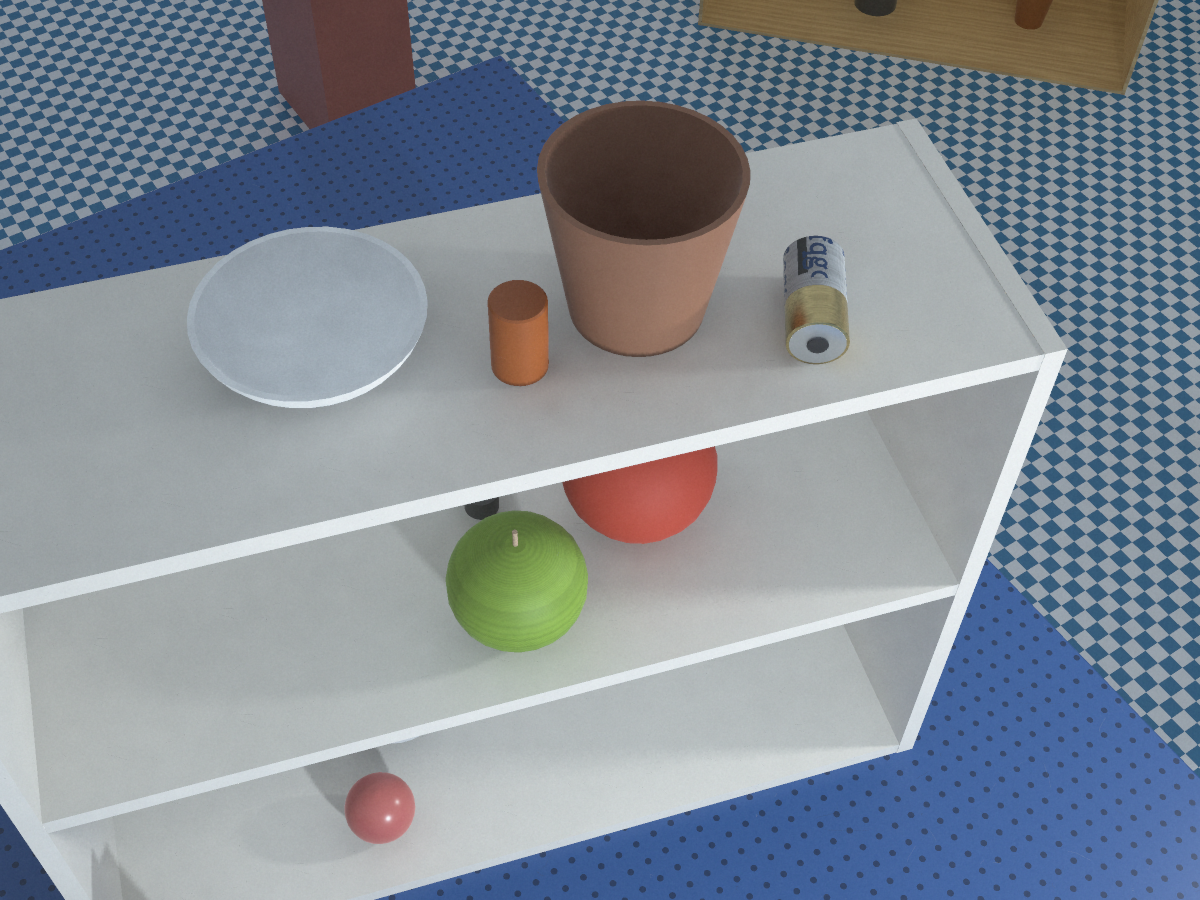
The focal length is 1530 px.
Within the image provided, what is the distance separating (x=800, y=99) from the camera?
7.814 ft

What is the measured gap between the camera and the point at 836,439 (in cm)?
83.6

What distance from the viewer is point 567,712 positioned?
0.929 m

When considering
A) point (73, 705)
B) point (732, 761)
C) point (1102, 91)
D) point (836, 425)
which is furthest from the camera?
point (1102, 91)

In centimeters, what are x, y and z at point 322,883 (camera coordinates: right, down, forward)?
(-15.6, 24.4, 86.0)

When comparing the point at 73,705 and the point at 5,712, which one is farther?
the point at 73,705

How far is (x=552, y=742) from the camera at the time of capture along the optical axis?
3.006ft

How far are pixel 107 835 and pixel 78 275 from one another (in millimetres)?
480

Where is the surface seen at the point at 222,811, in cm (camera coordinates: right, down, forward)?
(-21.9, 20.9, 88.6)

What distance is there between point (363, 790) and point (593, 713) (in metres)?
0.151

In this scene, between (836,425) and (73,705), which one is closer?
(73,705)

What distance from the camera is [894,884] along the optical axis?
0.876m

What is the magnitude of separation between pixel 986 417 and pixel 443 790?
0.394m

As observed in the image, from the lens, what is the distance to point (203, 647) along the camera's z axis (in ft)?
2.459

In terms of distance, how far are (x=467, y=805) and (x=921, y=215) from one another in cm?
43.3

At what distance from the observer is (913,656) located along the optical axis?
34.03 inches

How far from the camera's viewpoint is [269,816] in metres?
0.884
